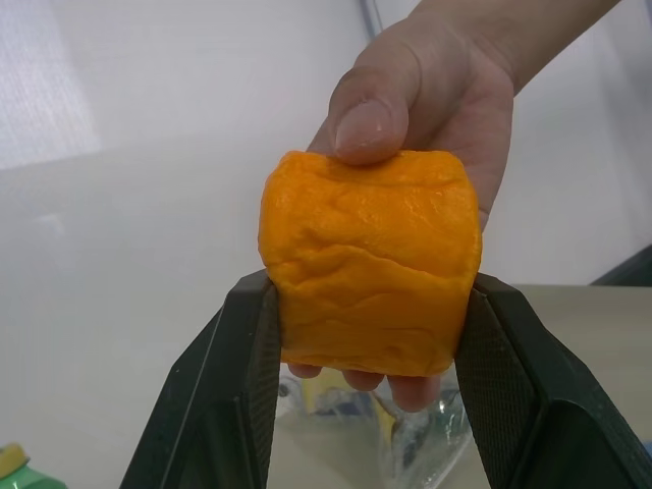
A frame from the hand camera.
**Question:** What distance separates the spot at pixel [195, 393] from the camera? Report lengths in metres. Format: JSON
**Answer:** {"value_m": 0.061}

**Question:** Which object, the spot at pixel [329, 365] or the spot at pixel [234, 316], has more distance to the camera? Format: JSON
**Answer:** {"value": "spot at pixel [329, 365]"}

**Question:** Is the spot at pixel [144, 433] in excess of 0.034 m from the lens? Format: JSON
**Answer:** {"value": true}

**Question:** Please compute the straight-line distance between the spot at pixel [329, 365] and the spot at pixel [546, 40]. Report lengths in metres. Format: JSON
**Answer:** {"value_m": 0.178}

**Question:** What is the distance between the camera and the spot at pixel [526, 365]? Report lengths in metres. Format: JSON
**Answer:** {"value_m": 0.065}

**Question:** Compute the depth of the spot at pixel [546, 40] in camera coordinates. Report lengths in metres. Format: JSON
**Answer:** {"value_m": 0.181}

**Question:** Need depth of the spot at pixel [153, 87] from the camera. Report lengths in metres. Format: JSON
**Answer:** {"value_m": 0.606}

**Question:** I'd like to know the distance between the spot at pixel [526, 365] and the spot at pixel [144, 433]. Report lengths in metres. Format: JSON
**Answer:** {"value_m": 0.061}

